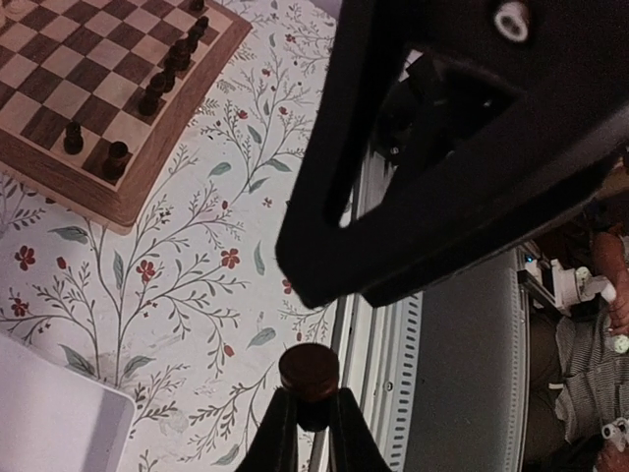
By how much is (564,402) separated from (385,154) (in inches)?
32.28

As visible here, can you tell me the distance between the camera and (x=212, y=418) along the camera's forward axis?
0.227 m

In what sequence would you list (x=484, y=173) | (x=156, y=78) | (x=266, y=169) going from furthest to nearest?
(x=266, y=169) > (x=156, y=78) > (x=484, y=173)

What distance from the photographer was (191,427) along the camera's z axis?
0.215m

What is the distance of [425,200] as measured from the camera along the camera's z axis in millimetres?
52

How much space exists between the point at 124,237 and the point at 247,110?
186 millimetres

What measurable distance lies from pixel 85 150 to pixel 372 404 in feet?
1.166

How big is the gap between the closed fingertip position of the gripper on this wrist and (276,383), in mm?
195

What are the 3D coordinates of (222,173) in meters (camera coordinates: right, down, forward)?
(-0.082, -0.053, 0.298)

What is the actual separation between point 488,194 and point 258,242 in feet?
0.876

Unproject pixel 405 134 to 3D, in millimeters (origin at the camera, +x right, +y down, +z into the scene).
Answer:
(145, -150, 490)

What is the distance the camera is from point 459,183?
47 millimetres

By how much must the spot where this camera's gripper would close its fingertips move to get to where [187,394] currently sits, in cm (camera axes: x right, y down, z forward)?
(-9.5, 7.2, 12.9)

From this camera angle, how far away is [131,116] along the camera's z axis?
23.2 cm

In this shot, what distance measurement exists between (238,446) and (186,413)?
5.3 cm

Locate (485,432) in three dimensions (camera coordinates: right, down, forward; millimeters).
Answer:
(286, 331, 434)

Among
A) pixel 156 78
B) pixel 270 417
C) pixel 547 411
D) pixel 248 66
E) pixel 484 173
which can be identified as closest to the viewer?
pixel 484 173

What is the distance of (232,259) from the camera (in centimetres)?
28.1

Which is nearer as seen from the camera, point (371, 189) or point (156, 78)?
point (156, 78)

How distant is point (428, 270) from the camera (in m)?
0.085

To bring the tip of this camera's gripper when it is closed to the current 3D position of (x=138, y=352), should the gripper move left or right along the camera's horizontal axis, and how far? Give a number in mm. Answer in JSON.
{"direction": "left", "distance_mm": 127}

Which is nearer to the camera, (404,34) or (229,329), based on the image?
(404,34)

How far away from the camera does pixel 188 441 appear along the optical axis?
210 millimetres

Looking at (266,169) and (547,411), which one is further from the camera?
(547,411)

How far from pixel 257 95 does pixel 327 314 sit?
24.6cm

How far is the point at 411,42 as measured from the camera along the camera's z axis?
0.061 metres

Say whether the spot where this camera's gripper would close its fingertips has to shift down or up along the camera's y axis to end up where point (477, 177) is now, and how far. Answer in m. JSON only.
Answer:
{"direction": "up", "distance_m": 0.060}
